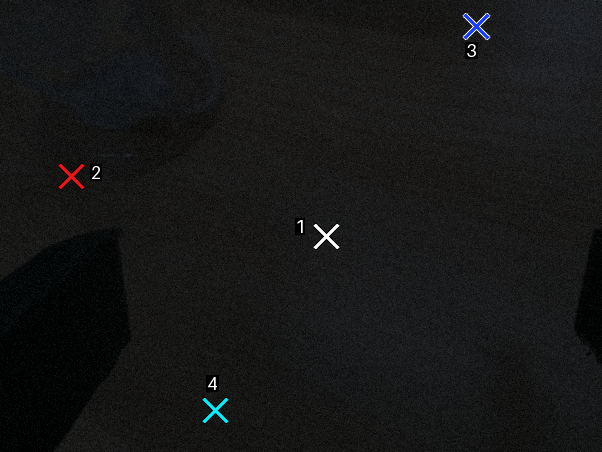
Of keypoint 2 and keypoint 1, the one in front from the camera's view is keypoint 1.
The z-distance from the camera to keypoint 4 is 117 mm.
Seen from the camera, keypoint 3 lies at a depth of 176 mm.
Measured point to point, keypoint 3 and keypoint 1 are 107 mm apart.
